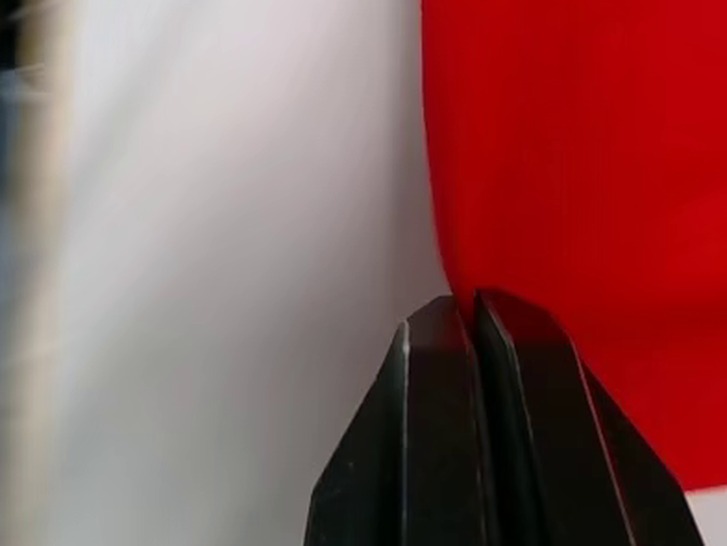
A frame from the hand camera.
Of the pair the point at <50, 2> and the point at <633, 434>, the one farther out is the point at <50, 2>.
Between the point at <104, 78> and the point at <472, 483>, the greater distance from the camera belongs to the point at <104, 78>.
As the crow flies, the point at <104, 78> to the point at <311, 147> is 4.8 cm.
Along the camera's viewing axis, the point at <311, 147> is 13.7 cm out.
